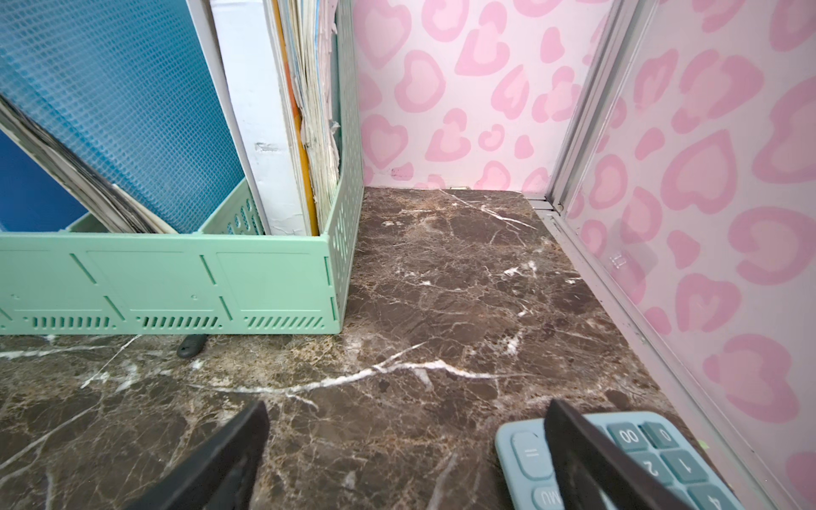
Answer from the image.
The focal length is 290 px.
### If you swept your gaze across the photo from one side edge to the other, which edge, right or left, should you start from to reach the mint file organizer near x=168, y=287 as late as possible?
Right.

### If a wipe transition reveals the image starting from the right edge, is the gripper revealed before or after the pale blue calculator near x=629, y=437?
After.

